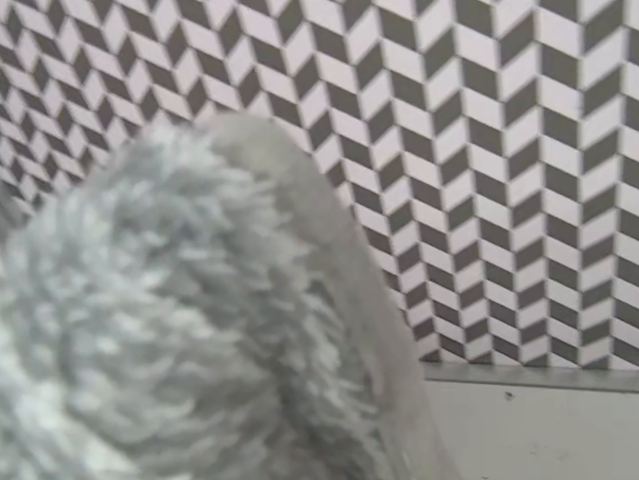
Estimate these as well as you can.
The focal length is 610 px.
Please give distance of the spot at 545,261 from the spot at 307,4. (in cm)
24.9 centimetres.
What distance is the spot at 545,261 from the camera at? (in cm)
48.2 centimetres.
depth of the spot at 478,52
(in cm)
40.6 centimetres.
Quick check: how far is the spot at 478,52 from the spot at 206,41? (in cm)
18.8 centimetres.
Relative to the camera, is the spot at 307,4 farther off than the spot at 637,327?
No.
